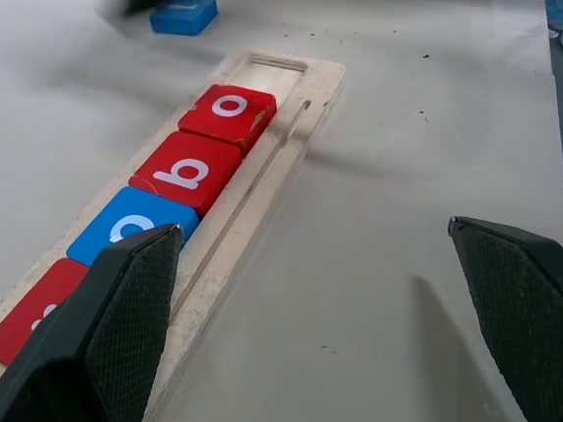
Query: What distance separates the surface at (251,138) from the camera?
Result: 14.8 centimetres
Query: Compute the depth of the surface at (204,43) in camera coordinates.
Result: 21.2 centimetres
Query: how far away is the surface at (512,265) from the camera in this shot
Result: 7.5 centimetres
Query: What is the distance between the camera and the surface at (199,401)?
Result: 9.6 centimetres
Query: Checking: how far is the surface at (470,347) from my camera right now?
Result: 10.1 centimetres
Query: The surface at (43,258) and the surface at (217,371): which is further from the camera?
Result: the surface at (43,258)
